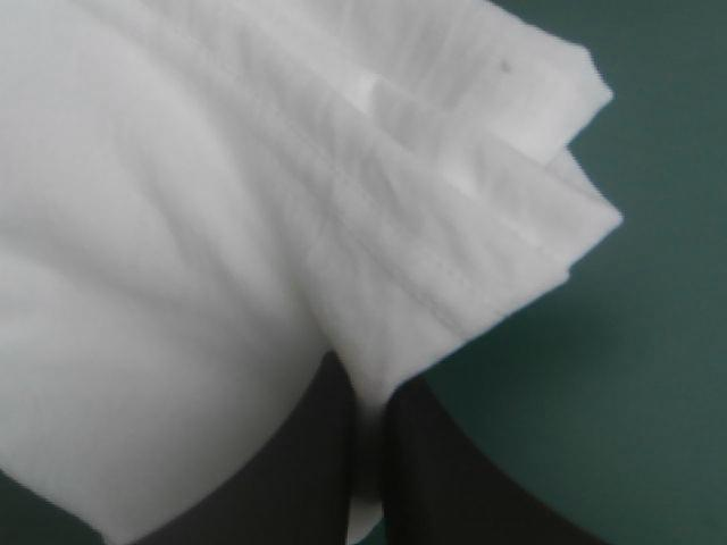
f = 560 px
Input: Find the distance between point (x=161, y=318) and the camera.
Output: Its depth is about 5.9 in.
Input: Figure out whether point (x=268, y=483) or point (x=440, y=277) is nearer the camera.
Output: Point (x=268, y=483) is in front.
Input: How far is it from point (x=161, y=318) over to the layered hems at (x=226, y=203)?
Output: The distance is about 1.4 in.
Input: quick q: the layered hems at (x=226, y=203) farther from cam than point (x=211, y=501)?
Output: Yes.
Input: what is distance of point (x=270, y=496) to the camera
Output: Close to 2.7 in.
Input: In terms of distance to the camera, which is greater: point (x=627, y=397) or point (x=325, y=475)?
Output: Point (x=627, y=397), by depth.
